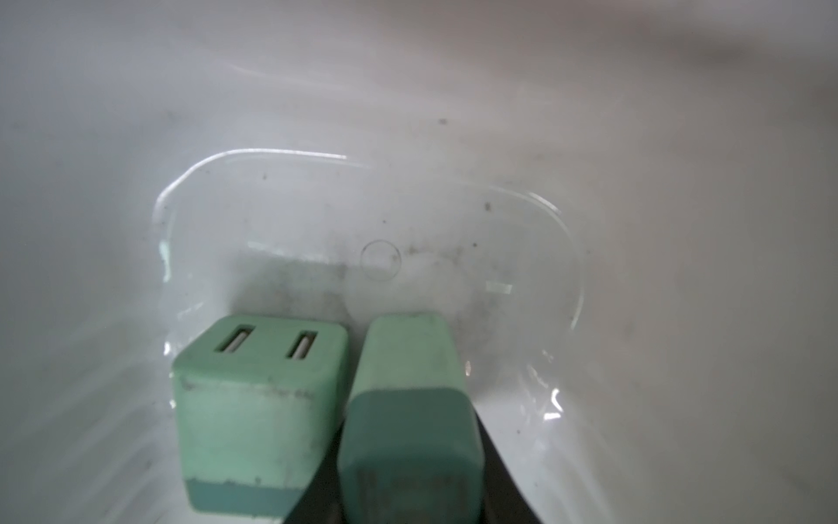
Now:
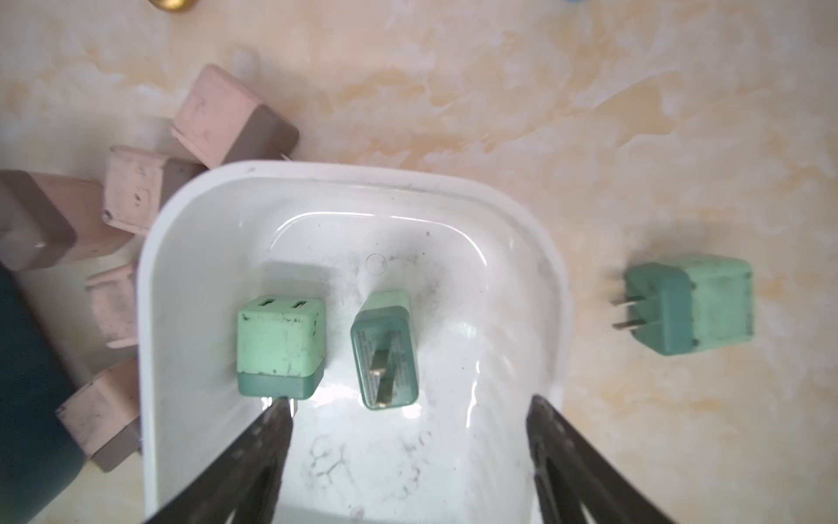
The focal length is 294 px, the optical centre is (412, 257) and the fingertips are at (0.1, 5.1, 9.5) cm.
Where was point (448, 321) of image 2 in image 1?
[503, 363]
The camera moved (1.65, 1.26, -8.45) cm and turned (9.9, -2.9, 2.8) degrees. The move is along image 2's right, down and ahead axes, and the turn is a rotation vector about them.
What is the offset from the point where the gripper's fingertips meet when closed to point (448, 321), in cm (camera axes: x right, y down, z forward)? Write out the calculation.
In image 1: (503, 363)
Lens distortion: small
Corrected for the turn = (503, 363) rotated by (-9.9, 2.9, -2.8) degrees = (535, 422)
Disparity in y = 422 - 321 = 101 px
Pixels from centre = 422 - 257 = 165 px
Depth = (focal length · move down - pixels from centre · move ahead) / disparity = (294 · 1.26 - 165 · (-8.45)) / 101 = (370.44 - (-1394.25)) / 101 = 1764.69 / 101 = 17.5 cm
Right of the camera ≈ 2.1 cm
Down from the camera ≈ 3.5 cm
Offset = (right, down, depth) - fingertips = (2.1, 3.5, 17.5) - (0.1, 5.1, 9.5) = (2.0, -1.6, 8.0) cm
Between the fingers? no
